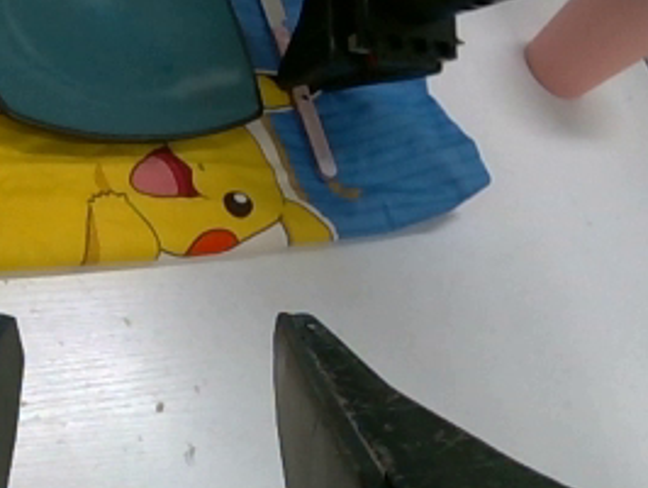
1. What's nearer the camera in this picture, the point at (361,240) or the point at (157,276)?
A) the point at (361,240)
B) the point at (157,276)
B
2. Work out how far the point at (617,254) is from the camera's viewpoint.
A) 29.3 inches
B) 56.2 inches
A
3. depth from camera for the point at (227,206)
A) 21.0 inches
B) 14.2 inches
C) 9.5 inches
A
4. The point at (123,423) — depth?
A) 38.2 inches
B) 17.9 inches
B
